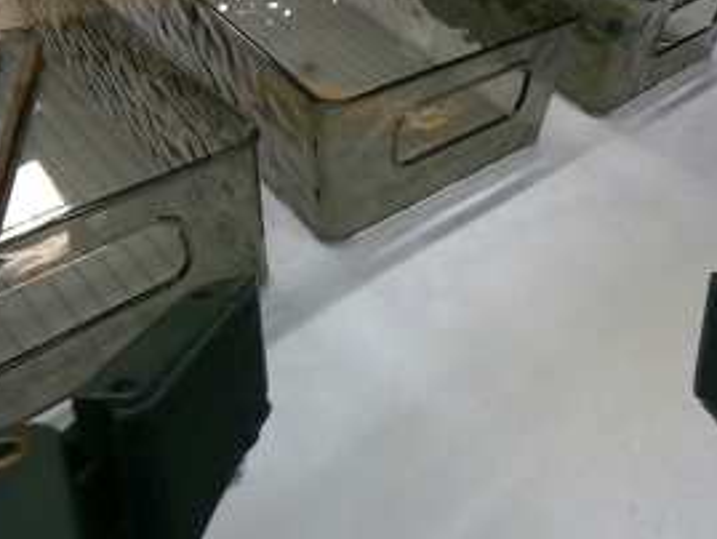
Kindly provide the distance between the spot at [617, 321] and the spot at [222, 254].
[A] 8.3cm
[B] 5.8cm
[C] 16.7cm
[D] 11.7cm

[C]

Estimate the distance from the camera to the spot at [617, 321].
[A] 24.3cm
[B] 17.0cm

[A]

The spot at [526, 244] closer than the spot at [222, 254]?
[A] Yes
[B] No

[B]

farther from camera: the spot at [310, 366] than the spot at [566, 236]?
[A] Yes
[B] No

[B]

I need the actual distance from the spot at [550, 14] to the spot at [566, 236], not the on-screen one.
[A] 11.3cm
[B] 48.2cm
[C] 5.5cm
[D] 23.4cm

[A]

